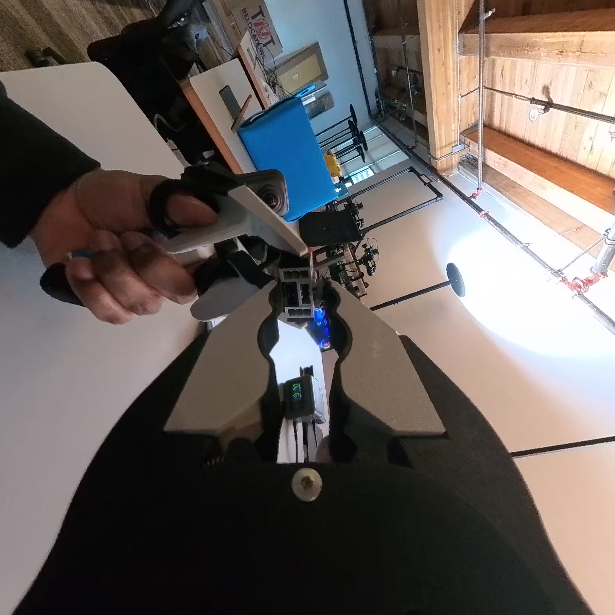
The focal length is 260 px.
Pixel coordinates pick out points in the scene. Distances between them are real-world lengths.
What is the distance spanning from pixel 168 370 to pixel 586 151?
162.29 inches

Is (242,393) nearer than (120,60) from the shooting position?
Yes

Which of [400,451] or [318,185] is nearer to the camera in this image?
[400,451]

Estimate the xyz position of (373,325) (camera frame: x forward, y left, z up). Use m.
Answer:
(0.100, -0.026, -0.007)

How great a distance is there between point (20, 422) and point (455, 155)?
556.8cm

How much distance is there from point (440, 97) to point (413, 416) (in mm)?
5185

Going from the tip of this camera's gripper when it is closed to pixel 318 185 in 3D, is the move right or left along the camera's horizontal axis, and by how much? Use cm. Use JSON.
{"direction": "right", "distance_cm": 4.8}

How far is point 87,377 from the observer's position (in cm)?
19.9

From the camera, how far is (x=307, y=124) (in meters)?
0.948

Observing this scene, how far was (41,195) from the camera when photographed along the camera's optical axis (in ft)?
0.541

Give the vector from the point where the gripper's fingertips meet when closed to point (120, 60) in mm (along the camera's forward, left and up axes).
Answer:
(814, 700, 910)

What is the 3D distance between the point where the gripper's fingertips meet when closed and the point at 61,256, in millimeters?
163

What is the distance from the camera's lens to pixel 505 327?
8.596 feet

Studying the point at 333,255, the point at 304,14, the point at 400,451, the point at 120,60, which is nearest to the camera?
the point at 400,451

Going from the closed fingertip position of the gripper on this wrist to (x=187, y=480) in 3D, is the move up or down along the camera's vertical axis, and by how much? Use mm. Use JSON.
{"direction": "down", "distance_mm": 49}

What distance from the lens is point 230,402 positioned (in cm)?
7.0

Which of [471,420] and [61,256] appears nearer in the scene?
[471,420]

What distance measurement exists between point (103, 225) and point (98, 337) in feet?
0.323

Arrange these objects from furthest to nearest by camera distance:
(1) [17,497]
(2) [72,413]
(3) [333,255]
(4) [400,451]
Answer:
1. (3) [333,255]
2. (2) [72,413]
3. (1) [17,497]
4. (4) [400,451]

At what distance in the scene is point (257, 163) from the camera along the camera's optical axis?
1.028 meters

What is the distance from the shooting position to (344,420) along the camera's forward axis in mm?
73

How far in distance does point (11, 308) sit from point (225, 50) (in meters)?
5.919

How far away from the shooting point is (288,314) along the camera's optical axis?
0.150m

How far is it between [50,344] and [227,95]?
1234mm

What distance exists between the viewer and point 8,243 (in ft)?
0.555

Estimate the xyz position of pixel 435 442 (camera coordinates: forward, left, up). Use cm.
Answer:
(6.3, -3.1, -3.3)

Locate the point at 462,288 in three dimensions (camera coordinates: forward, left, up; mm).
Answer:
(2681, -1613, 201)
